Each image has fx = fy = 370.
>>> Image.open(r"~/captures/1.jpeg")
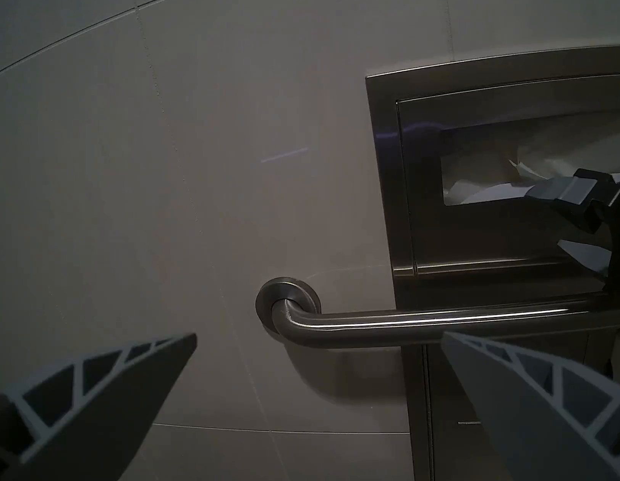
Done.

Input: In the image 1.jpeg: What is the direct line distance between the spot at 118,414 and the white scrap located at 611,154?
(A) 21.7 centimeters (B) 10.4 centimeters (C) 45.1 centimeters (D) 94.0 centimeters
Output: (C)
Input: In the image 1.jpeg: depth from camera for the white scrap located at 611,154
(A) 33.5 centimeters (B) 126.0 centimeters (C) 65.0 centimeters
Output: (A)
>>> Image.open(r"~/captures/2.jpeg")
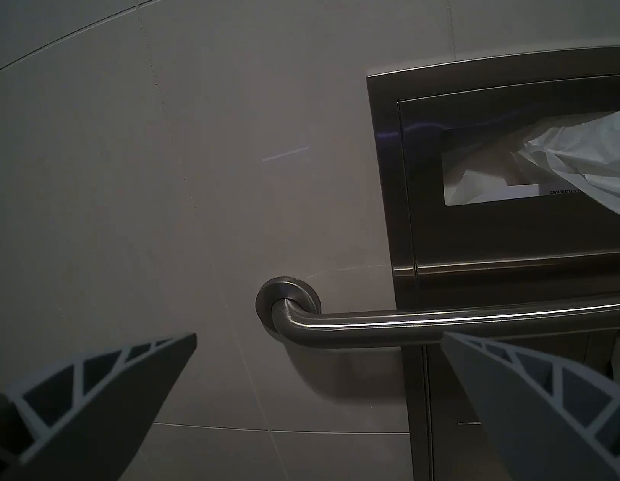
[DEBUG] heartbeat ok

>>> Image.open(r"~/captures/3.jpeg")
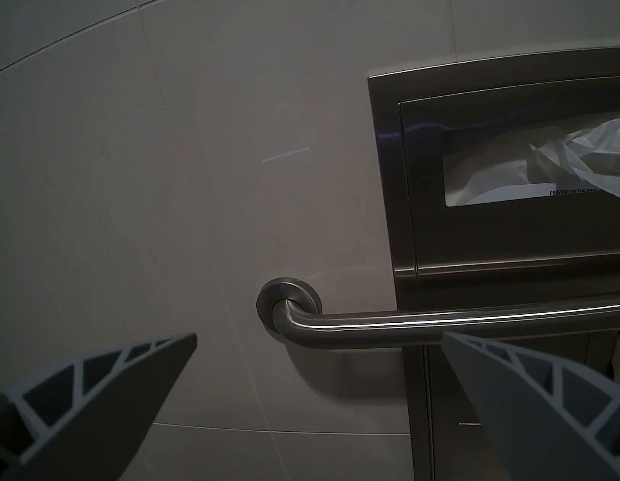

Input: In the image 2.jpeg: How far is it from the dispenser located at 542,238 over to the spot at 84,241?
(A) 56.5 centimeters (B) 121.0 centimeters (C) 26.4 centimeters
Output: (A)
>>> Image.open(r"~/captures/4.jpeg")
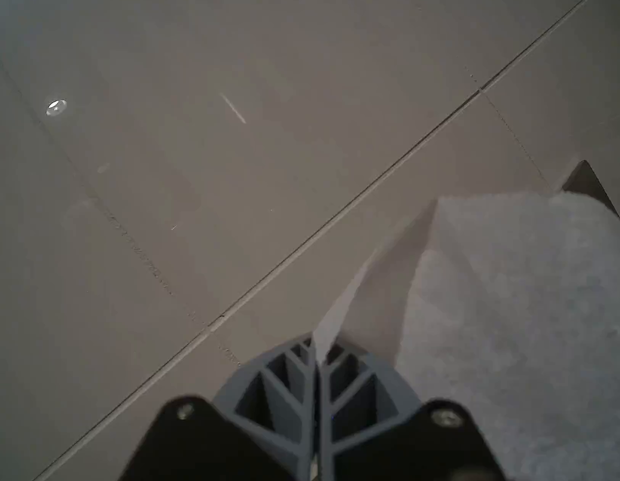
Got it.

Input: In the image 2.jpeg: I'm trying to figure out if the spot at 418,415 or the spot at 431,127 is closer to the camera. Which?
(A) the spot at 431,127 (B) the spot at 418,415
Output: (A)
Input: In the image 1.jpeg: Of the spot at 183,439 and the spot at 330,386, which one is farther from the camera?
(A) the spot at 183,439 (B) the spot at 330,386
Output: (A)
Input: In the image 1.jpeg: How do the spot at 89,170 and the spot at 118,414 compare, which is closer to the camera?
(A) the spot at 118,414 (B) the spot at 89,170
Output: (A)
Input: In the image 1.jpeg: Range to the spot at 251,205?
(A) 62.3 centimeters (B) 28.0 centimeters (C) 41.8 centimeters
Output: (C)
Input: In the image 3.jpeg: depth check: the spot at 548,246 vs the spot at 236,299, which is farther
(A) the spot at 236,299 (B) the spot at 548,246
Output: (A)
